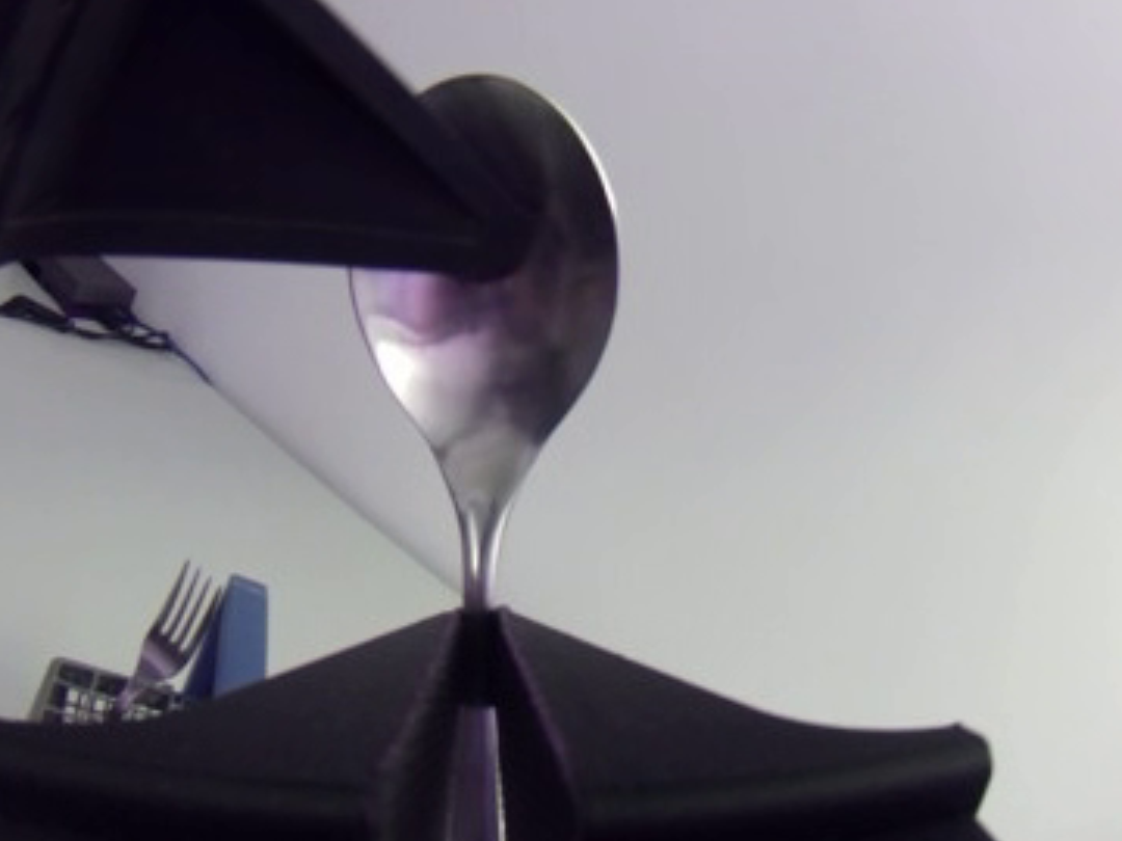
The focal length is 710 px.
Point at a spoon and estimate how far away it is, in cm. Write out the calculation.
Pixel: (484, 347)
Opposite edges: (353, 290), (584, 383)
Span in the image = √((584 − 353)² + (383 − 290)²) = 249 px
True span ≈ 4.1 cm
Depth = focal length × true span ÷ span in the image = 710 × 4.1 ÷ 249 = 11.7 cm
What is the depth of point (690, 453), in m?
0.70
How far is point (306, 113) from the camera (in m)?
0.08
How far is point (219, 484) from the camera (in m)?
0.74
